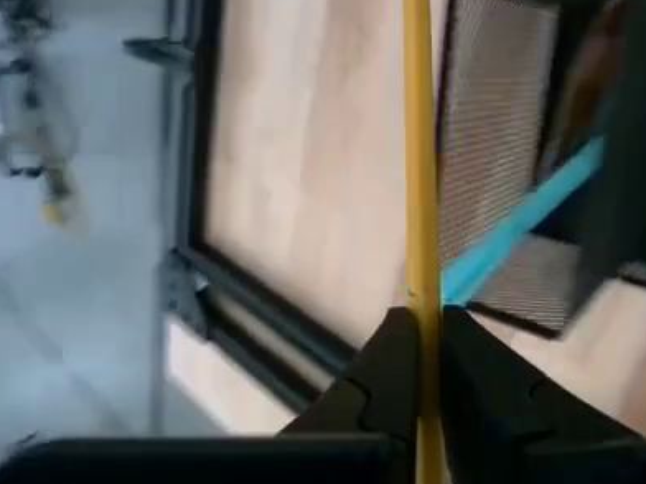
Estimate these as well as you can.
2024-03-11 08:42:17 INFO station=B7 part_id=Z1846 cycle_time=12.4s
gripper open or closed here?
It looks closed on a long yellow stick.
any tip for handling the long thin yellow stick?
Grip it gently and avoid bending it.
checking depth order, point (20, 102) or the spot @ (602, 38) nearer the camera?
spot @ (602, 38)
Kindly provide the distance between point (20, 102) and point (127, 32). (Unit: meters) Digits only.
1.16
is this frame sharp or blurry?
It's blurry, especially toward the background.
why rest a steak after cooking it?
So it keeps more of its juices.
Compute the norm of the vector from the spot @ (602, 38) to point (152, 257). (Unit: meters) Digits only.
2.34
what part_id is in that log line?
The part_id is Z1846.
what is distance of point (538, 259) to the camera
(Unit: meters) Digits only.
0.25
